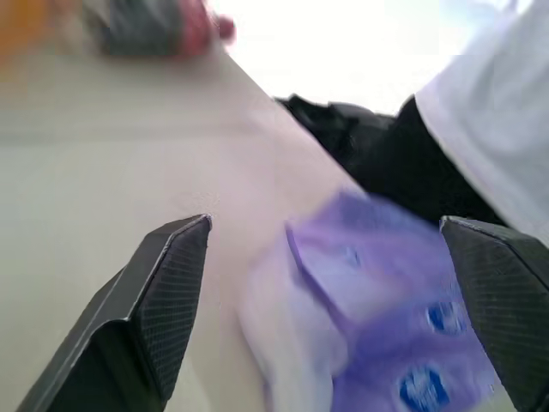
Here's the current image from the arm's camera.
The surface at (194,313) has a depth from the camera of 8 cm.
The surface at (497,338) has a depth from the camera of 8 cm.
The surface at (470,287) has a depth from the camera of 9 cm.
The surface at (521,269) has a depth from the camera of 7 cm.
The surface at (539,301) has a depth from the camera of 6 cm.
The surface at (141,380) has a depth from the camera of 6 cm.
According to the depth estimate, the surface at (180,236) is 8 cm from the camera.
